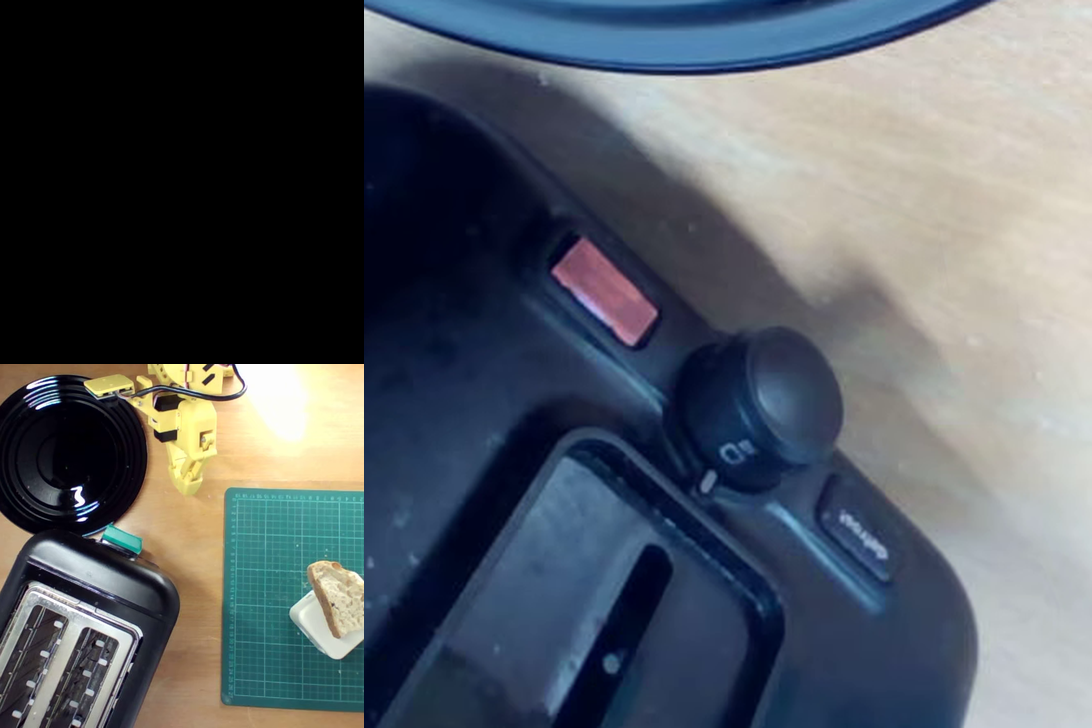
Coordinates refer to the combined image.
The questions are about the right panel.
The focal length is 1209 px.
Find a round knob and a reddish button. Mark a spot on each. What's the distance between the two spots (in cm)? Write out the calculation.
Round knob: at (755, 409), depth ≈ 27.9 cm
Reddish button: at (604, 292), depth ≈ 28.5 cm
Gap across the image ≈ 4.5 cm
Depth gap = 28.5 − 27.9 = 0.6 cm
Distance = √(gap across the image² + depth gap²) = √(4.5² + 0.6²) = 4.5 cm
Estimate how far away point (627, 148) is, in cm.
33.3
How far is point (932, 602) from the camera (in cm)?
33.2
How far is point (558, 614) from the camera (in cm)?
24.9
